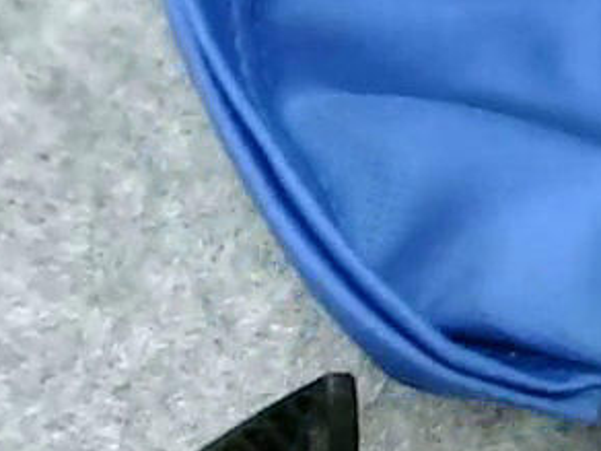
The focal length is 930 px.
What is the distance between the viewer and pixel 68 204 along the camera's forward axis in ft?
0.475

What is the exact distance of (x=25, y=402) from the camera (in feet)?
0.506

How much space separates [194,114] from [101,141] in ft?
0.046

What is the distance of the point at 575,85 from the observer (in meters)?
0.130

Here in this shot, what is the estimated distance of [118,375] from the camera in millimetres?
153

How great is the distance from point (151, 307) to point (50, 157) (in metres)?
0.027

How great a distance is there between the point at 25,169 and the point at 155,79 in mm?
24

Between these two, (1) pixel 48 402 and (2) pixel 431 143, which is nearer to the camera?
(2) pixel 431 143

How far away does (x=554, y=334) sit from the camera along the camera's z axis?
120 millimetres

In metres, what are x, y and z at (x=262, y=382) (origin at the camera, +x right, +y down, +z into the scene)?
(-0.006, 0.026, 0.153)

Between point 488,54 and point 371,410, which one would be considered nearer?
point 488,54

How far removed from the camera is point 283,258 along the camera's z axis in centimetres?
14.7

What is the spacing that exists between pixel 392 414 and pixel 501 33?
6.5 centimetres

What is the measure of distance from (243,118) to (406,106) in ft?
0.075

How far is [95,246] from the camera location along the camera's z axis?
0.147 metres

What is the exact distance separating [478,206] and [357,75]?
25 millimetres

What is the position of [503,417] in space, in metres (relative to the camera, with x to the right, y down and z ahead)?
(0.034, 0.033, 0.156)

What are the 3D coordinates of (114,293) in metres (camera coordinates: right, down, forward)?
(-0.029, 0.011, 0.149)

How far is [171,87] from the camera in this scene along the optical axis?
140 mm

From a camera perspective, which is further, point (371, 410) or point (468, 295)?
point (371, 410)

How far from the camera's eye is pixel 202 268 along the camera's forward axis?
0.148 meters
